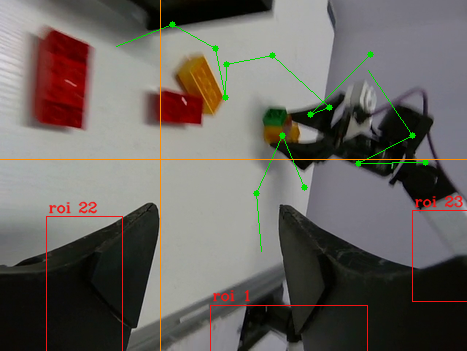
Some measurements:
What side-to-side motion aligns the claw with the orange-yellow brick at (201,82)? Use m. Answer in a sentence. To line the gripper up with the orange-yellow brick at (201,82), it needs to move 0.027m to the left.
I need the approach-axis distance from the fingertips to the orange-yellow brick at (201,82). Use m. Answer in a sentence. Along the gripper's pointing direction, the orange-yellow brick at (201,82) lies ahead of the fingertips by 0.206m.
